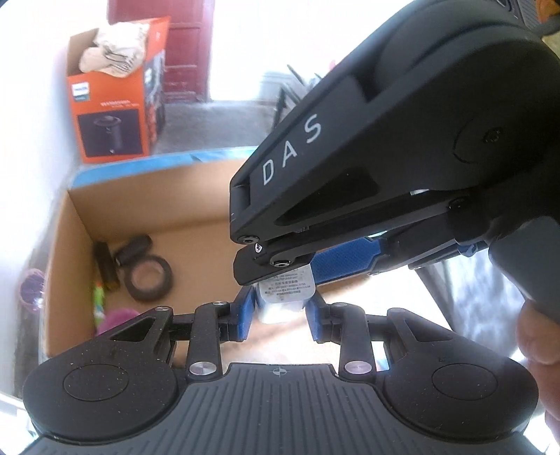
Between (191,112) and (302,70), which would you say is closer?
(302,70)

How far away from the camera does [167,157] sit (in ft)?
1.635

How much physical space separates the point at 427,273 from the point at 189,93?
1919 mm

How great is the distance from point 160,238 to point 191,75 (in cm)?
172.6

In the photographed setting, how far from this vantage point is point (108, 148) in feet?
3.576

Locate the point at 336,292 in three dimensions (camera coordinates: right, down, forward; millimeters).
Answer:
(77, 86, 354)

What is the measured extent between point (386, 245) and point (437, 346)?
63 millimetres

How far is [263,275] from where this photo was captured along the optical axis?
0.117 meters

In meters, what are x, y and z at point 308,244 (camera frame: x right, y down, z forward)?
(0.009, 0.005, 0.093)

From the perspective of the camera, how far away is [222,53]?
1.521 m

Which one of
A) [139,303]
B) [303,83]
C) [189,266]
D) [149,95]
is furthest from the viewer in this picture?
[149,95]

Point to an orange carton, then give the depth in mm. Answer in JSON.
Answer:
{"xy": [112, 104], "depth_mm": 920}

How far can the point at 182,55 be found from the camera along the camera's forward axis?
4.739ft

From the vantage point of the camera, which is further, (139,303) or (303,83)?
(303,83)

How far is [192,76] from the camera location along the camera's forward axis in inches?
62.51

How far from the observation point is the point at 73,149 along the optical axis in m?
1.043

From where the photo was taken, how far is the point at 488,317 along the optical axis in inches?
12.48

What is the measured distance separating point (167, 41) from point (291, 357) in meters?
1.951
